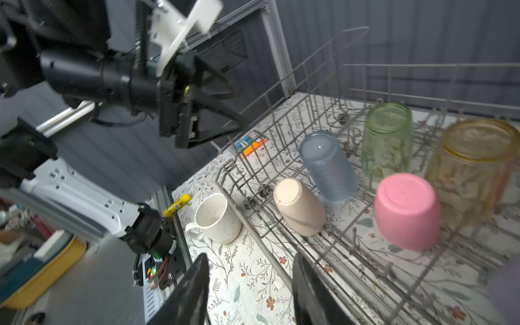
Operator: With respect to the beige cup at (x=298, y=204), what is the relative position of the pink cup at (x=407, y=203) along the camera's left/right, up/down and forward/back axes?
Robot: 12.0 cm right, then 1.7 cm up, then 6.8 cm back
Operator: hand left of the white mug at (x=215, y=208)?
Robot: no
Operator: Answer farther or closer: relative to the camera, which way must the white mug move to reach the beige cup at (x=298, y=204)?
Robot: closer
